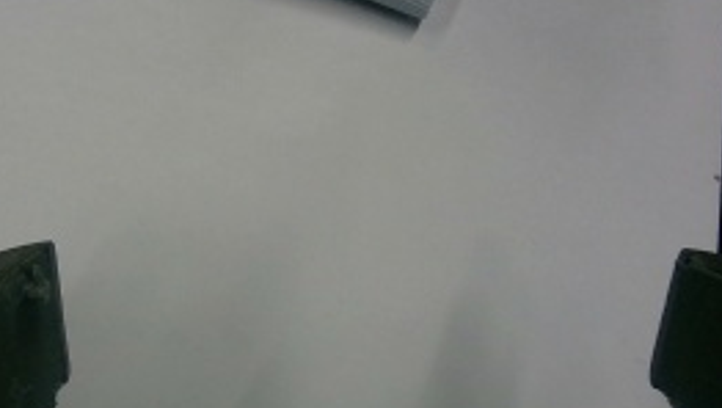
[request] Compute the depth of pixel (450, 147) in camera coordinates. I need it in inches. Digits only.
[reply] 7.6
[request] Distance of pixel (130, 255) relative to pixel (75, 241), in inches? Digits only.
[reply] 0.6
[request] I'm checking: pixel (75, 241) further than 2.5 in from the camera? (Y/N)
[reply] Y
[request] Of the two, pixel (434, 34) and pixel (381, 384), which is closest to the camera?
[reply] pixel (381, 384)
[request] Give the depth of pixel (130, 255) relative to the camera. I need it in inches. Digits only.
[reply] 6.1
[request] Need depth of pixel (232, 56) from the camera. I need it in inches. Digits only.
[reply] 8.0
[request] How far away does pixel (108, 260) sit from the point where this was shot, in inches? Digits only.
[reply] 6.0
